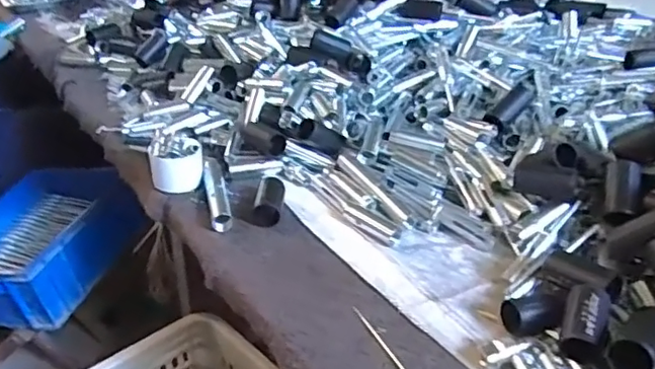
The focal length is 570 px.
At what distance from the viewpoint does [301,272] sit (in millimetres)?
594

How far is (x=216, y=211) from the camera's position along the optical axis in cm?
64.2

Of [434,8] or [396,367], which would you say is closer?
[396,367]

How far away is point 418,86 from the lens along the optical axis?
91.5 centimetres

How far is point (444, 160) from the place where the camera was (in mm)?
747

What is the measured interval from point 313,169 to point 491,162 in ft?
0.745

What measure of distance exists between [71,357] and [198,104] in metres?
0.722

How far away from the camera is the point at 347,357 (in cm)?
49.7

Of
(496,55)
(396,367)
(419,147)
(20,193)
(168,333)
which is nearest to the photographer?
(396,367)

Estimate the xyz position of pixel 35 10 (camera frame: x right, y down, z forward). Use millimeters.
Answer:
(-698, -416, 1310)

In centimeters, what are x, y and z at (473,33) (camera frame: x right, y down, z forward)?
(24.5, -25.5, 99.4)

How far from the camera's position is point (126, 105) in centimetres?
88.3

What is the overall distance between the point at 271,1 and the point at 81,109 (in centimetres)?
39.9

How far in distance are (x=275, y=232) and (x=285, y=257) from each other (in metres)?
0.041

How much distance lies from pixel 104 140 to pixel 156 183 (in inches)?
7.50

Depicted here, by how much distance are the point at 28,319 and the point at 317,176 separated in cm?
56.0

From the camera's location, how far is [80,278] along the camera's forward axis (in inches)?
36.82

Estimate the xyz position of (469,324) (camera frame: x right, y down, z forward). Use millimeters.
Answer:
(132, 132, 545)

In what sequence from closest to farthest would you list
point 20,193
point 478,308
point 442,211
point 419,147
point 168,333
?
point 478,308
point 442,211
point 419,147
point 168,333
point 20,193

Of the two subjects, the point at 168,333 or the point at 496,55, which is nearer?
the point at 168,333

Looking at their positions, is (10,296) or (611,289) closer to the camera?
(611,289)

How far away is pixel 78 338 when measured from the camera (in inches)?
48.00

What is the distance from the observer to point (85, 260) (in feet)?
3.101
